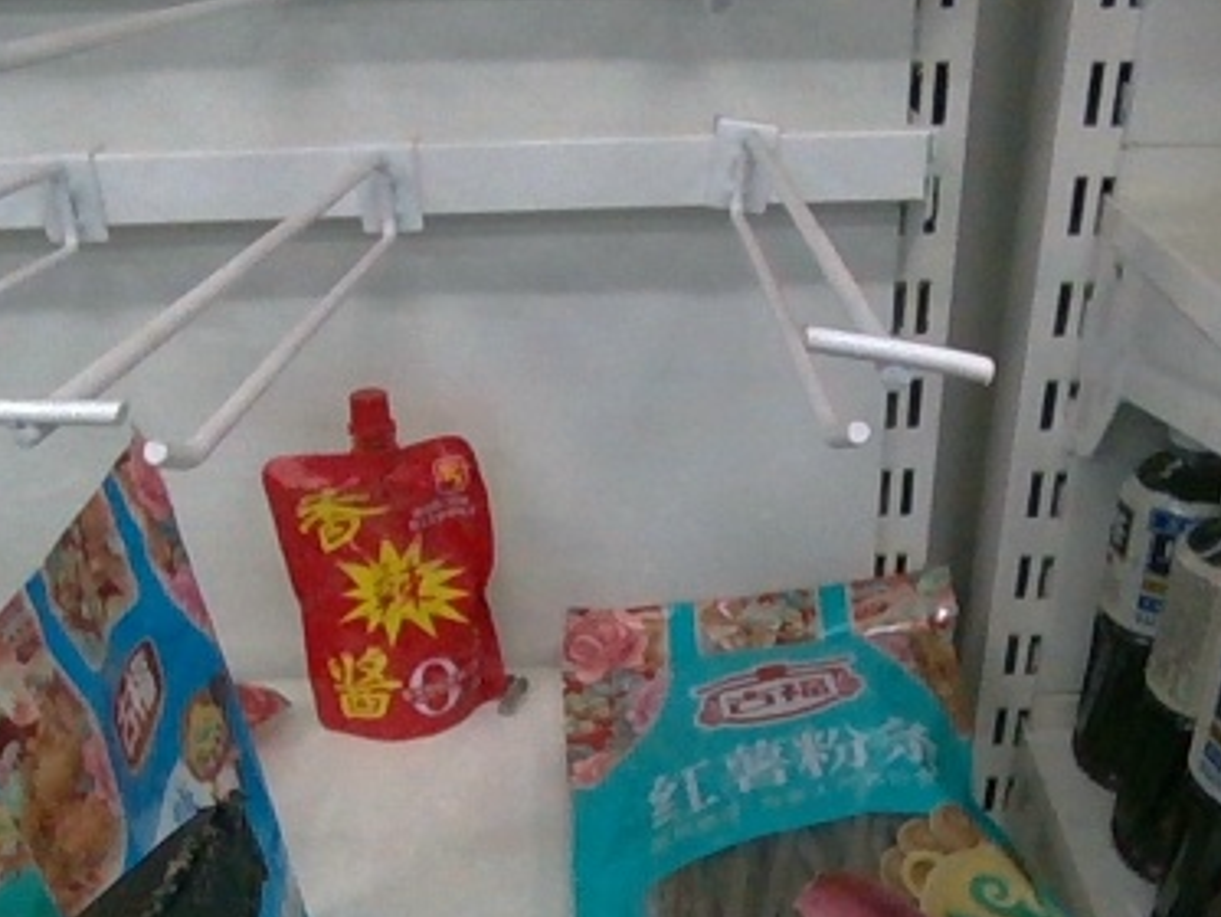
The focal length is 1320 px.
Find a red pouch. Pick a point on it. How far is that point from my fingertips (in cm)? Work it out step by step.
Where the fingertips would meet: at (784, 862), depth: about 10.0 cm
Red pouch: at (378, 522), depth: about 60.3 cm
Ahead = object depth - fingertip depth = 60.3 - 10.0 = 50.3 cm
Right of the fingertips: about -14.2 cm
Down from the fingertips: about -4.2 cm
Straight-line distance = sqrt(ahead^2 + right^2 + down^2) = sqrt(50.3^2 + (-14.2)^2 + (-4.2)^2) = 52.4 cm
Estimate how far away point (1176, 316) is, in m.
0.51
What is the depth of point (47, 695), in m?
0.34
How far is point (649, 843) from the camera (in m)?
0.55
